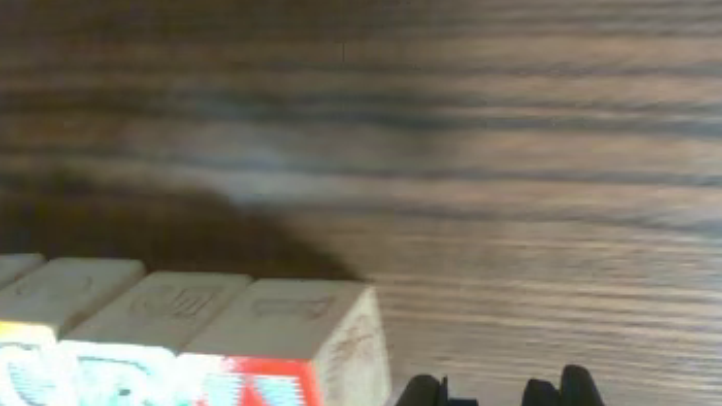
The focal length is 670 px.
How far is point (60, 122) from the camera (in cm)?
15.9
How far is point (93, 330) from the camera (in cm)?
14.2
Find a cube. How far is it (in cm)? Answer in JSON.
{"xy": [122, 347], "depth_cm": 13.6}
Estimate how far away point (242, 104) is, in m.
0.144
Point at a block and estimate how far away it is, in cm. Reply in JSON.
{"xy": [287, 374], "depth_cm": 12.6}
